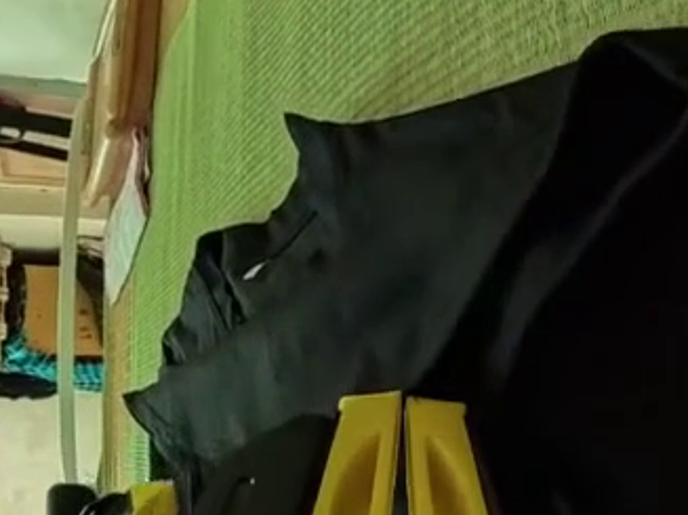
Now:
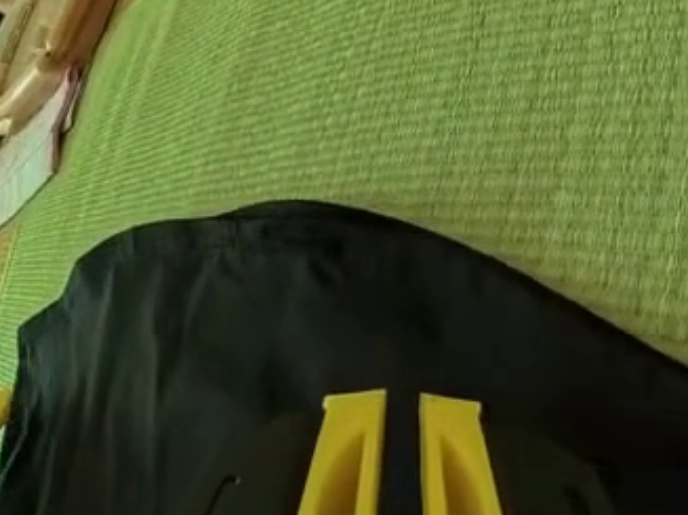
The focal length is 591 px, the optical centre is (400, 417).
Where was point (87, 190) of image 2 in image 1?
[171, 213]
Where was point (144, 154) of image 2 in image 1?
[202, 155]
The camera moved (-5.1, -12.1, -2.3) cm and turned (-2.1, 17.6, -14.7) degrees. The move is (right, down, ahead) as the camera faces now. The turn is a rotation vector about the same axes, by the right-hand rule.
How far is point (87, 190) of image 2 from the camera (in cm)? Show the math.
In image 1: (171, 213)
Lens distortion: too large to triangulate
Depth by eye ≈ 63.9 cm
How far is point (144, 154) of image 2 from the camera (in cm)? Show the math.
In image 1: (202, 155)
Lens distortion: too large to triangulate
Depth by eye ≈ 54.8 cm
